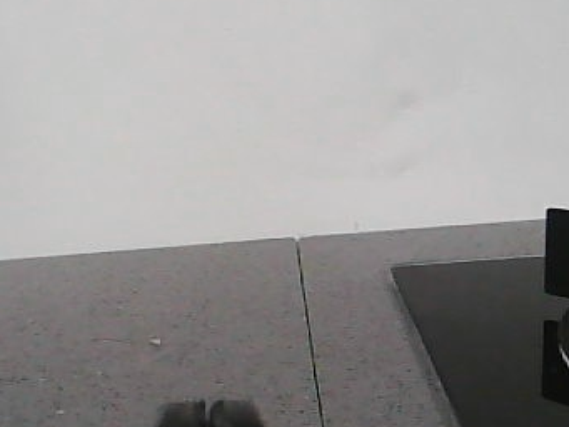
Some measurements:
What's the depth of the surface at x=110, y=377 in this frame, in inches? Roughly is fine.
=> I'd estimate 18 in.
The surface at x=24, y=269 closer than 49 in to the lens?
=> yes
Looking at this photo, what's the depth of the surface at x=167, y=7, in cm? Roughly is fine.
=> 64 cm or so.
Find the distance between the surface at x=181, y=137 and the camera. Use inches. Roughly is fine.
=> 26 in or so.
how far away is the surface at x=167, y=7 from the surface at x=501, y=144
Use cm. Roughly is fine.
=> Somewhere around 29 cm.
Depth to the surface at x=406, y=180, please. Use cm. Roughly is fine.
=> I'd estimate 69 cm.
